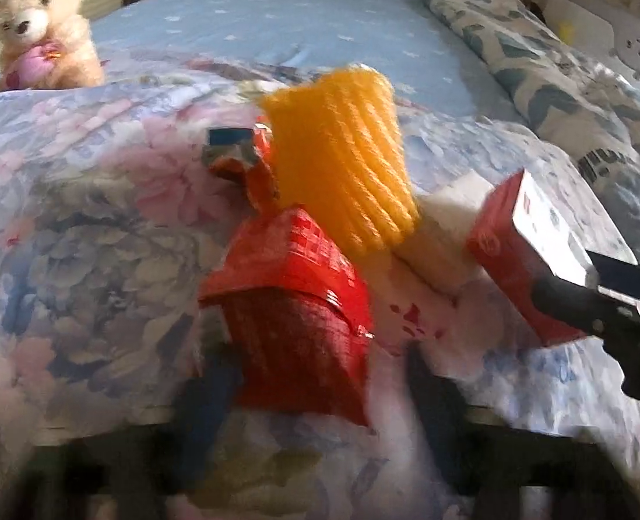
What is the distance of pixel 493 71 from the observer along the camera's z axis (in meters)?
0.754

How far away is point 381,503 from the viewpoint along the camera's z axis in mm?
110

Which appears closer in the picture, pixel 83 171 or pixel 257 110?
pixel 83 171

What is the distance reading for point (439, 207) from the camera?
17.9 centimetres

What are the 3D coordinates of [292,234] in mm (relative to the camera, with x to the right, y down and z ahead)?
(-10, -9, 124)

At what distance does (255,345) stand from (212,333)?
0.016 m

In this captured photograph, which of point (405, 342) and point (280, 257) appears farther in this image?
point (405, 342)

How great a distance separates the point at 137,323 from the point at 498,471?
14.7 cm

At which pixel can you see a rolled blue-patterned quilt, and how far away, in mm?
(598, 119), 405 mm

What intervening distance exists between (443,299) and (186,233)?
0.138 meters

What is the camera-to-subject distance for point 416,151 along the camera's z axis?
263 millimetres

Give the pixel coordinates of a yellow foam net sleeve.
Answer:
(353, 165)

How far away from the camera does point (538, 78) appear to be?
575mm

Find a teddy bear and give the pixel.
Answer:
(38, 31)

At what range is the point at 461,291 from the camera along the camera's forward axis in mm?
181

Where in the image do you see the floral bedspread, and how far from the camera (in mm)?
(15, 282), 142 mm

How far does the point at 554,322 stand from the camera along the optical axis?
0.149 m

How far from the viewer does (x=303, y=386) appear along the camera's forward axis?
115mm

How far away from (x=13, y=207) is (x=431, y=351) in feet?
0.881

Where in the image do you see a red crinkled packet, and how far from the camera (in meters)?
(301, 323), 0.109 meters

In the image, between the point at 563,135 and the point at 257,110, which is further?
the point at 563,135

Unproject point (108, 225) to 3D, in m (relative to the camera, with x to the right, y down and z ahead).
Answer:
(-0.118, -0.019, 0.177)
